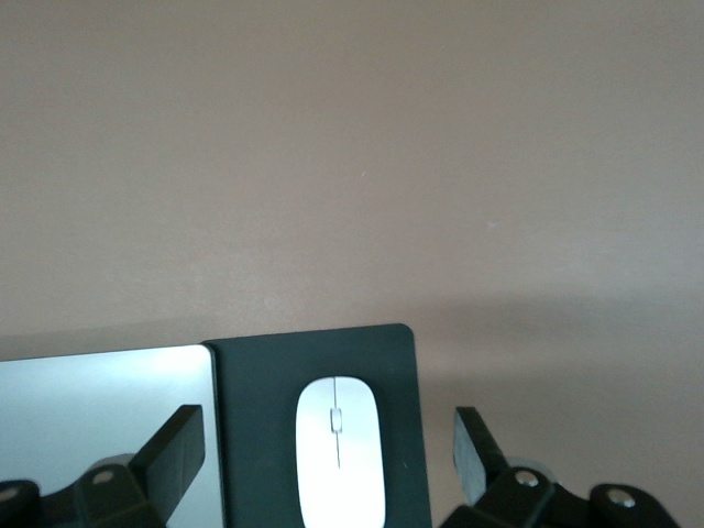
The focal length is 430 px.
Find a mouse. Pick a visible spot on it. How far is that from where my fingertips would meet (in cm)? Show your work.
Where the fingertips would meet: at (328, 429), depth ≈ 16.4 cm
Mouse: at (338, 435), depth ≈ 29.9 cm
Forward = object depth − fingertip depth = 29.9 − 16.4 = 13.5 cm
Right of the fingertips ≈ -0.2 cm
Down from the fingertips ≈ 5.5 cm
Distance = √(forward² + right² + down²) = √(13.5² + (-0.2)² + 5.5²) = 14.6 cm
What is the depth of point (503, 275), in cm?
31.4
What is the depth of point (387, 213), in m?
0.321
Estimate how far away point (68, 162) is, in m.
0.333
